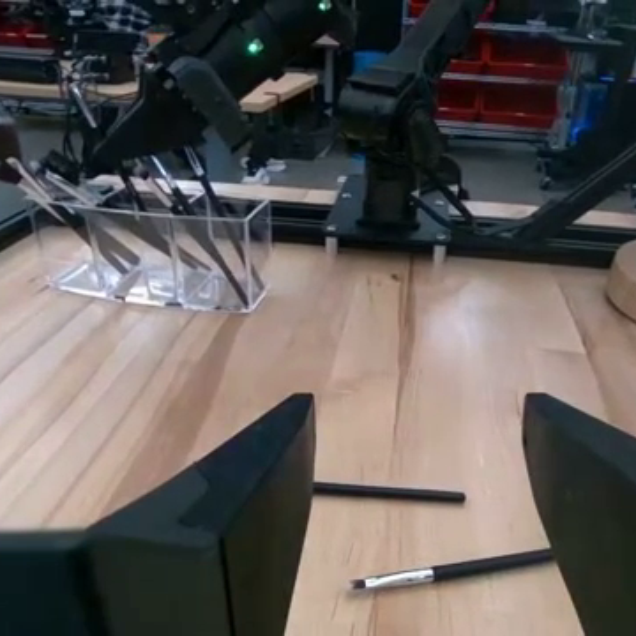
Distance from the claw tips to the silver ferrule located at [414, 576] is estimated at 17.2 centimeters.
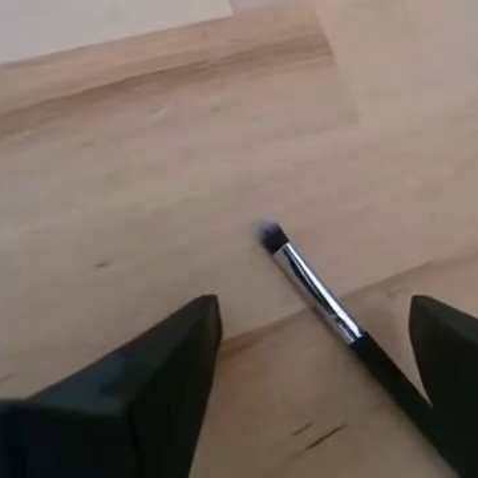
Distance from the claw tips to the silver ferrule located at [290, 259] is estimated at 1.7 centimeters.
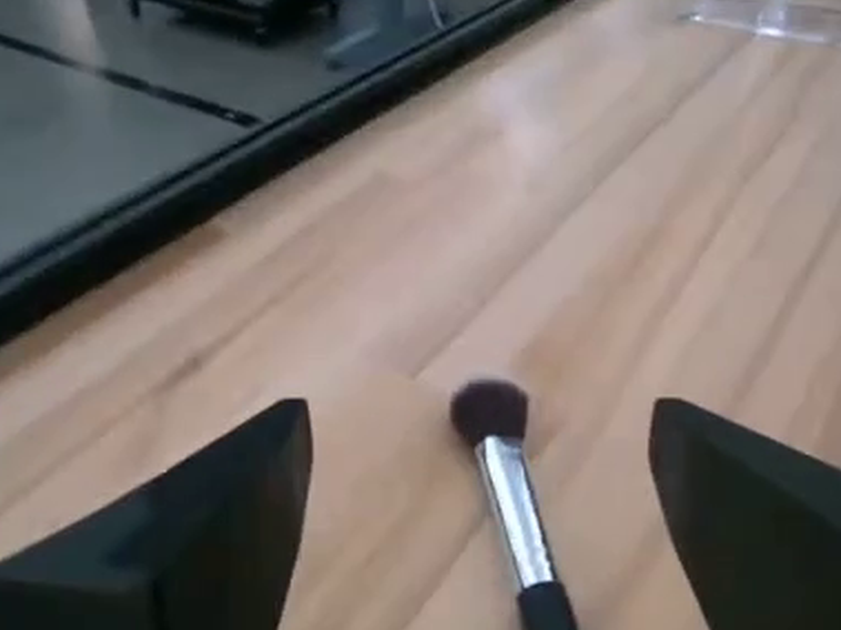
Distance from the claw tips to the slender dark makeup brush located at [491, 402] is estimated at 10.7 centimeters.
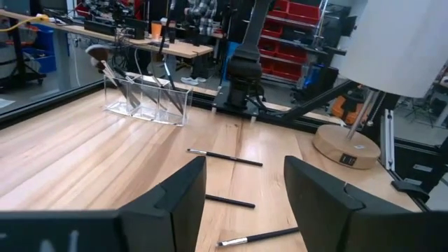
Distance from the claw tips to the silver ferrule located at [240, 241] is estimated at 18.9 centimeters.
